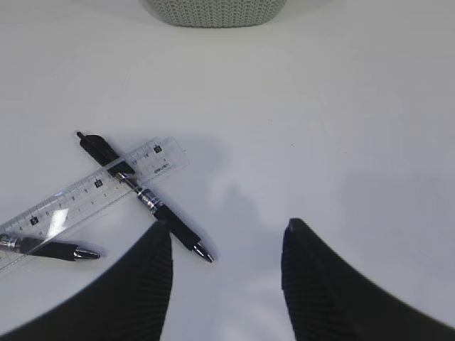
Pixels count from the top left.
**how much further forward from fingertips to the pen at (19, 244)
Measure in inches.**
3.9

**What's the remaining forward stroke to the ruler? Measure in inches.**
4.8

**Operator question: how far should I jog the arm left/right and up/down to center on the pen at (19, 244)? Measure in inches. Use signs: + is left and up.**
(5.5, -3.2)

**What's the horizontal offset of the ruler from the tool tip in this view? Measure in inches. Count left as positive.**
4.1

